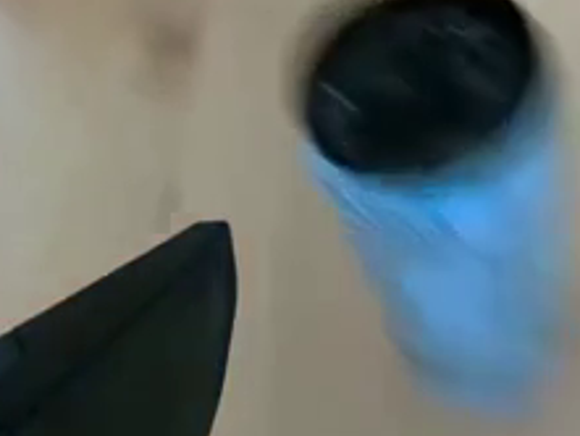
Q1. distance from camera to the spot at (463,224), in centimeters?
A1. 18.2 centimeters

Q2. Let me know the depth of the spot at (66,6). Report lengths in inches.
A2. 17.1 inches

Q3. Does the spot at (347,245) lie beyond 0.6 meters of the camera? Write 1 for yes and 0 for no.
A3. 0

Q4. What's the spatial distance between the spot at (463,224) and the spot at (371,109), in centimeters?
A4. 3.2 centimeters

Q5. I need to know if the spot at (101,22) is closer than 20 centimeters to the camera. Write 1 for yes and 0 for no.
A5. 0

